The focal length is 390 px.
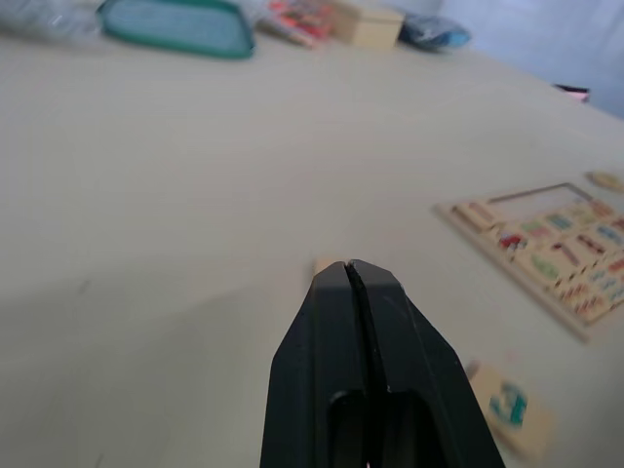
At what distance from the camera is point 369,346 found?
67 mm

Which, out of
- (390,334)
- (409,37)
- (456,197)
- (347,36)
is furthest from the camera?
(409,37)

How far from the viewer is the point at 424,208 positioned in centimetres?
27.7

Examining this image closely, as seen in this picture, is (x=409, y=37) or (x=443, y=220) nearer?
(x=443, y=220)

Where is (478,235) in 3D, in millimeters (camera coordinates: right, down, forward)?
(115, 1, 266)

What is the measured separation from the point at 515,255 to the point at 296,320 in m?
0.230

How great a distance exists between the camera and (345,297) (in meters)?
0.075

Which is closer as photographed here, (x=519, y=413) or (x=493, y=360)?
(x=519, y=413)

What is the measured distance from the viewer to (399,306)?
7.4 cm

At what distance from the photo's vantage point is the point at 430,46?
2.296 feet

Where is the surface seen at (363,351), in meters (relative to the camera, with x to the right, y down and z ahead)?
(0.009, 0.020, 0.065)

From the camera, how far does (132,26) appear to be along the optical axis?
0.405 m

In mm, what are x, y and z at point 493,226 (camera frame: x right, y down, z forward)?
(131, -5, 277)

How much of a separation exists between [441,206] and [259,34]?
1.267 feet

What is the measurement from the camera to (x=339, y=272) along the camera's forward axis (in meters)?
0.088

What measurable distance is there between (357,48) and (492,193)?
1.274 ft

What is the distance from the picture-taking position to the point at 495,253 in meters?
0.254

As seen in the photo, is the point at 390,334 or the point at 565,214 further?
the point at 565,214

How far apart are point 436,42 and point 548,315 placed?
0.601 meters

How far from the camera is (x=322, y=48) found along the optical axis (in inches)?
21.58

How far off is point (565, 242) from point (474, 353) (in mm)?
160

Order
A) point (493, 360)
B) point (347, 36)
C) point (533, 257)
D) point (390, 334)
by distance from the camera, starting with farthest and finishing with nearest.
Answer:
1. point (347, 36)
2. point (533, 257)
3. point (493, 360)
4. point (390, 334)

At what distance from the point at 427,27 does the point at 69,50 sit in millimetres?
556
